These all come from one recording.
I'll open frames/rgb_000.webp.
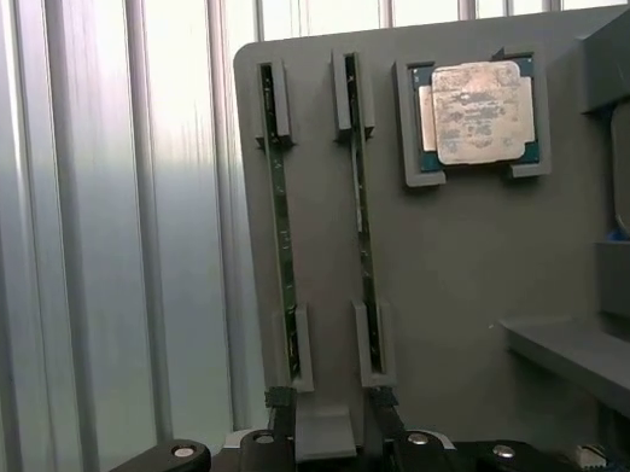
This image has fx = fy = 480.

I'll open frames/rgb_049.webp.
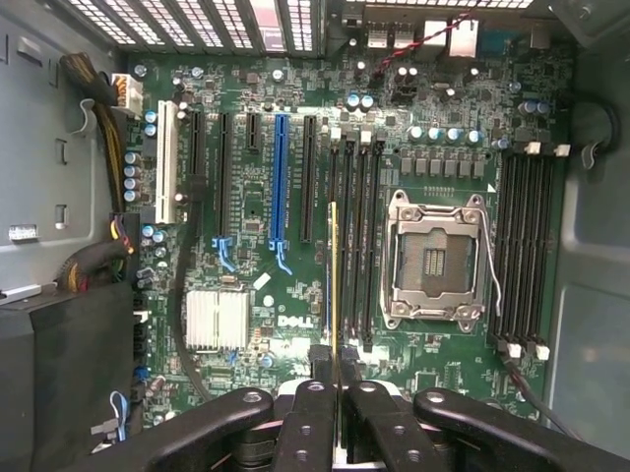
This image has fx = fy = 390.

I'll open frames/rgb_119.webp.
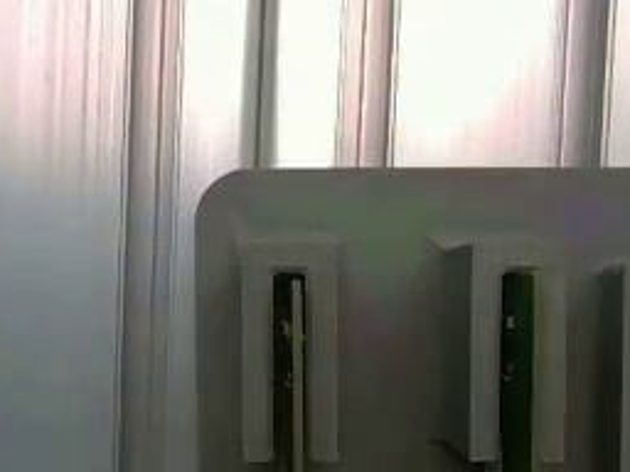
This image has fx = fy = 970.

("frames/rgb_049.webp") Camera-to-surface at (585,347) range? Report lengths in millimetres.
254
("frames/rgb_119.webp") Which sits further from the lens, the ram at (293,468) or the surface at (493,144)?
surface at (493,144)
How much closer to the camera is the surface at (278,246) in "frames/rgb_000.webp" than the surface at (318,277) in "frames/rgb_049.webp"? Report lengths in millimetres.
90
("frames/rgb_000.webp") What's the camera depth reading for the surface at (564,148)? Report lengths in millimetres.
223
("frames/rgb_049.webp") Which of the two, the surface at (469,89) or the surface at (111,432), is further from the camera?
surface at (469,89)
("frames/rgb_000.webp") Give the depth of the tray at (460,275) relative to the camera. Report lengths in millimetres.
224
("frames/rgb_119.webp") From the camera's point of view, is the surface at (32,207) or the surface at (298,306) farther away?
surface at (32,207)
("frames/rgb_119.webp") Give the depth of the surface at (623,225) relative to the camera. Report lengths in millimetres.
177
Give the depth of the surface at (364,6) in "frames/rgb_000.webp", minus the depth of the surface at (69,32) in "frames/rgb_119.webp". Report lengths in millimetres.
45
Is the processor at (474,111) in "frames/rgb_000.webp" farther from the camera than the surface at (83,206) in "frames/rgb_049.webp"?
No.
